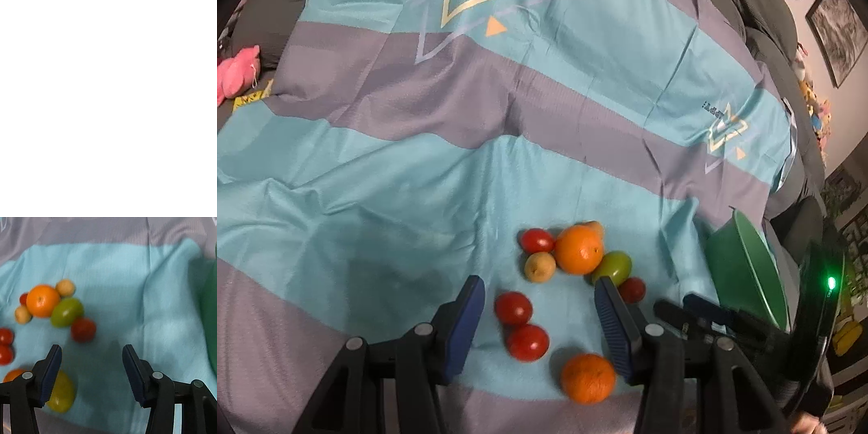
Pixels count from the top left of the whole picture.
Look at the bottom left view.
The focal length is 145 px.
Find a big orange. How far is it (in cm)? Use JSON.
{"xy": [43, 300], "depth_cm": 16.8}
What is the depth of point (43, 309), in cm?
16.9
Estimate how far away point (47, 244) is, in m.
0.236
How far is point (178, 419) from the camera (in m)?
0.080
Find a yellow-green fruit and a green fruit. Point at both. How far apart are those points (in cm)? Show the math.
Yellow-green fruit: pixel (61, 393), depth ≈ 11.3 cm
Green fruit: pixel (66, 312), depth ≈ 15.9 cm
Gap in the image plane ≈ 7.3 cm
Depth gap = 15.9 − 11.3 = 4.6 cm
Total distance = √(gap in the image plane² + depth gap²) = √(7.3² + 4.6²) = 8.6 cm
